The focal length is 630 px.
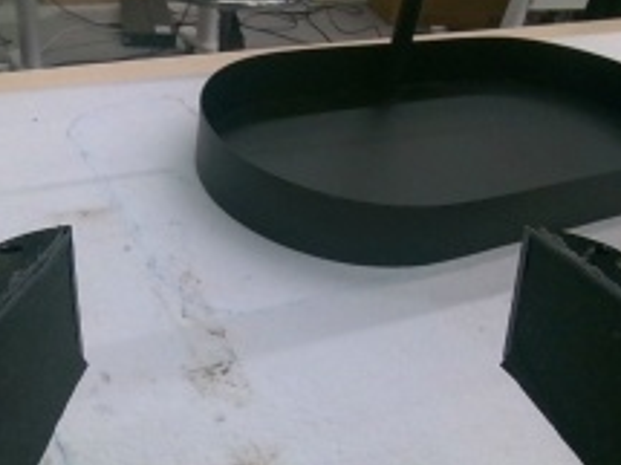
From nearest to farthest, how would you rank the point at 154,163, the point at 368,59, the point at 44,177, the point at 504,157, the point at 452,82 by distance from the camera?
the point at 44,177 → the point at 154,163 → the point at 504,157 → the point at 368,59 → the point at 452,82

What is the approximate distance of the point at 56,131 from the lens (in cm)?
30.6

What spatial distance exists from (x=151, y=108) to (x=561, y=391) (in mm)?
293

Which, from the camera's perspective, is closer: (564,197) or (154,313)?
(154,313)

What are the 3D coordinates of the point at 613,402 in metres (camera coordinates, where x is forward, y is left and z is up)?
(0.084, -0.039, -0.022)

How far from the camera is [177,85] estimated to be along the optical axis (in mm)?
372

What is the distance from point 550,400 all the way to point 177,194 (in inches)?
8.17

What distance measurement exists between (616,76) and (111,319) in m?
0.36

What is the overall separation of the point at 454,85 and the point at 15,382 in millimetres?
386

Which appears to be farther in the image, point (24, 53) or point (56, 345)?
point (24, 53)

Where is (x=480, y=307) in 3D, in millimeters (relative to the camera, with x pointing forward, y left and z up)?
(249, -65, -29)

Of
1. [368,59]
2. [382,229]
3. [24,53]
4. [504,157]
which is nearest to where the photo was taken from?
[382,229]

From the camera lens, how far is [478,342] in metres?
0.23

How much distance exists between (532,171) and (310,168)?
0.12m

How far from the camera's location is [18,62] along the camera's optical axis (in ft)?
5.54

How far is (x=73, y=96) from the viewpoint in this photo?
34.0cm

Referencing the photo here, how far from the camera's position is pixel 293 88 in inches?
14.26

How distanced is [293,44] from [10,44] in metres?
0.99

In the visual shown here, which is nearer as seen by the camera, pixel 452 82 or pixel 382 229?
pixel 382 229

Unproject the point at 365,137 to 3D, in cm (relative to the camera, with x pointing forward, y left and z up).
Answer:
(34.9, -2.9, 5.2)

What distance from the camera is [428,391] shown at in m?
0.21

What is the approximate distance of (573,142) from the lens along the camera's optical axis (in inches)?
15.24

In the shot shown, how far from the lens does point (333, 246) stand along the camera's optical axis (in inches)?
9.93
